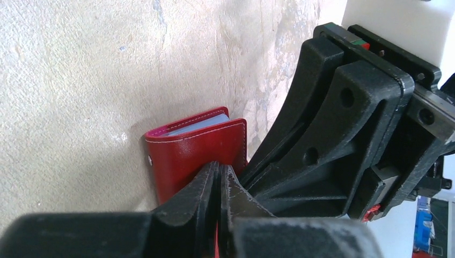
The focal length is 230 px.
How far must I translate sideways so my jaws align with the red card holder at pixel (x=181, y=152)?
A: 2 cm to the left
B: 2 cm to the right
A: 2 cm to the left
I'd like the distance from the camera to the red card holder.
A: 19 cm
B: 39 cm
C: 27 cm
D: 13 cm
D: 13 cm
